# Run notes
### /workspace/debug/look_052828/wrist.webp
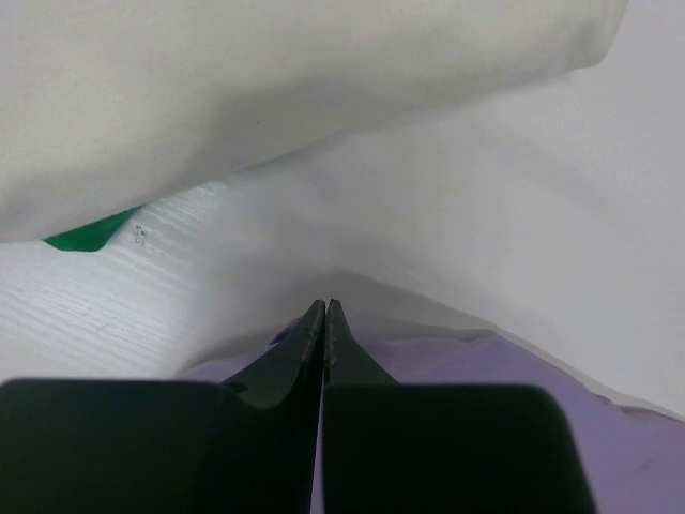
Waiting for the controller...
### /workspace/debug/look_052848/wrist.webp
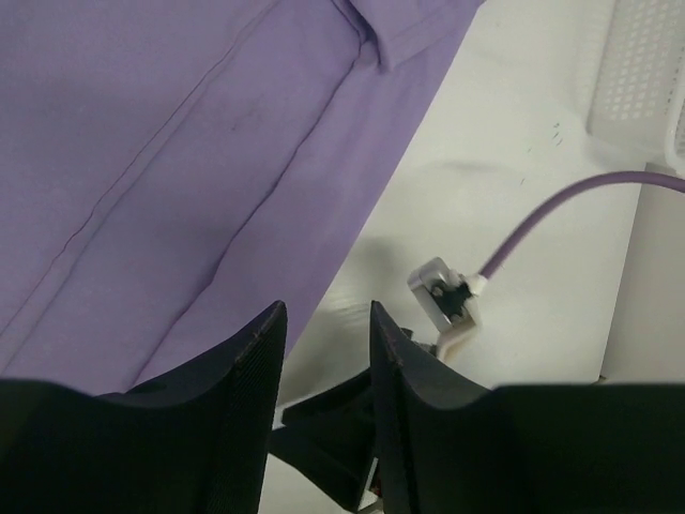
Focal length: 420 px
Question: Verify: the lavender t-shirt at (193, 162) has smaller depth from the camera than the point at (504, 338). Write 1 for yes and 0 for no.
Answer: 1

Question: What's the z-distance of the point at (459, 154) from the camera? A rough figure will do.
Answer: Estimated at 0.40 metres.

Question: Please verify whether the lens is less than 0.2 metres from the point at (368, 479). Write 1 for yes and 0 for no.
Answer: 0

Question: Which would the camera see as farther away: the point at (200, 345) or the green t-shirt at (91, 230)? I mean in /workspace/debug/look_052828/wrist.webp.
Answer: The point at (200, 345), I'd say.

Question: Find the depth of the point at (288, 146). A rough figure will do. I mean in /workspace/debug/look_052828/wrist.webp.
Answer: 0.13 metres.

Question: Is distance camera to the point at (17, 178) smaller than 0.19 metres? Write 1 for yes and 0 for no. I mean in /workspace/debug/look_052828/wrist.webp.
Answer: 1

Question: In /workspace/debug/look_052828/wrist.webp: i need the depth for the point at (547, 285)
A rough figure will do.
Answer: Roughly 0.20 metres from the viewpoint.

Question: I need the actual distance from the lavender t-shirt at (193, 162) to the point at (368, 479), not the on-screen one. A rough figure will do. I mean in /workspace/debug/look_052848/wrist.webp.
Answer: approx 0.22 metres

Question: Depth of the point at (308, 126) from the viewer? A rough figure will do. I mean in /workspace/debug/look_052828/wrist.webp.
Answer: Around 0.13 metres.

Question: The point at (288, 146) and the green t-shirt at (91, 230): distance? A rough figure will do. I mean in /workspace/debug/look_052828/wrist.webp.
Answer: Close to 0.07 metres.

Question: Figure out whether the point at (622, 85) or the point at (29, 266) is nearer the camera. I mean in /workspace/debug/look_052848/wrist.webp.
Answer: Pretty sure it's the point at (29, 266).

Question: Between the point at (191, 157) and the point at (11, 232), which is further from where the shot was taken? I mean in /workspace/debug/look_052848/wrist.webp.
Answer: The point at (191, 157) is farther.

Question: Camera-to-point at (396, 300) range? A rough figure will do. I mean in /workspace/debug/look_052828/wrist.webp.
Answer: 0.19 metres.

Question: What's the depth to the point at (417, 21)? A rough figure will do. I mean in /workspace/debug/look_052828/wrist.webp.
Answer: Looks like 0.12 metres.

